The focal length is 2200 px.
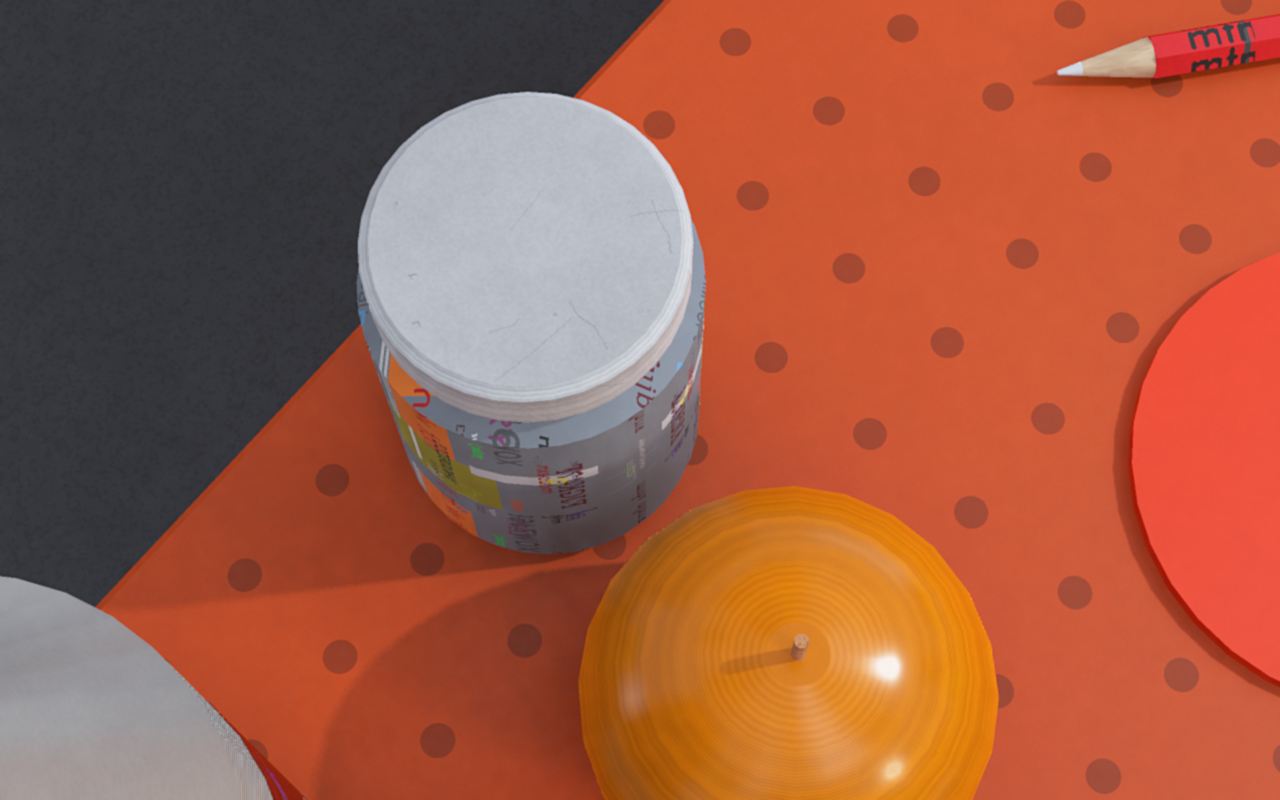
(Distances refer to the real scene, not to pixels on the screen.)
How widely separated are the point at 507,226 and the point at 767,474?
0.112m

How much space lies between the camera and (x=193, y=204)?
141.8cm

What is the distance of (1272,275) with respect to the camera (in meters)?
0.480

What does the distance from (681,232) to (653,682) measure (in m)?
0.080

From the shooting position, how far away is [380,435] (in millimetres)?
474

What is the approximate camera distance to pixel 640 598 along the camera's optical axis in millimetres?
399

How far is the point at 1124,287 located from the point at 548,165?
15.8cm

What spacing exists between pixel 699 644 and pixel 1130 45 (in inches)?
7.50

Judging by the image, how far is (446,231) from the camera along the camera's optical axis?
0.381m

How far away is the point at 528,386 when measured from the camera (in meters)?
0.372

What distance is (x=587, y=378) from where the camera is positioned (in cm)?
37.3

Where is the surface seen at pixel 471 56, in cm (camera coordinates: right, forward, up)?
(-11.1, 145.1, 22.7)

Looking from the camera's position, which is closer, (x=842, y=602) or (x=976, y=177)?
(x=842, y=602)

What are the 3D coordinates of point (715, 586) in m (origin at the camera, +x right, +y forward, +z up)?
(0.013, 0.391, -0.033)

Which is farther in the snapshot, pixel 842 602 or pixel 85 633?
pixel 842 602

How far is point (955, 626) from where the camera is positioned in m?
0.397

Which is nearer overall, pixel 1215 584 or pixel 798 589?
pixel 798 589
